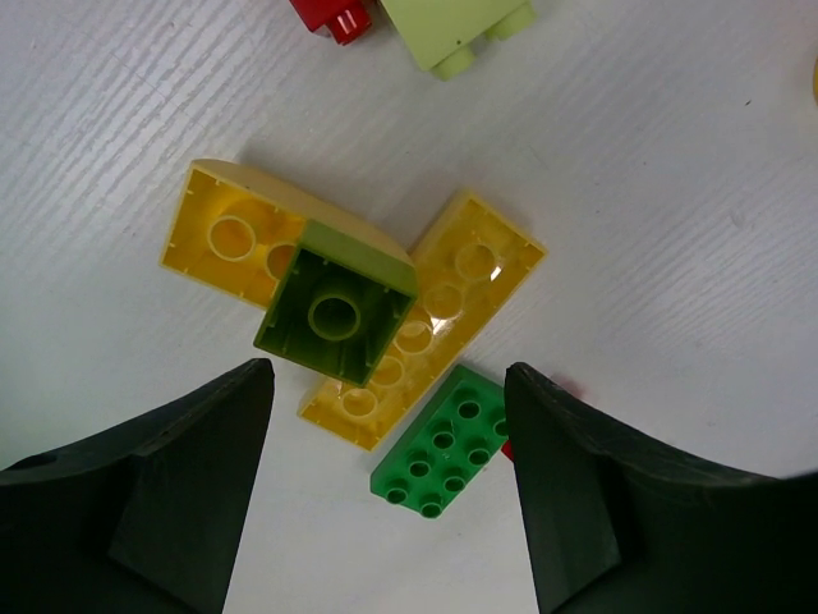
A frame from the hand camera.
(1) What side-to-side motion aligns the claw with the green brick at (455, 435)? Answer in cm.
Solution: Maybe 2.5cm right.
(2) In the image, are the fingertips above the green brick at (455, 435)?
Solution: Yes.
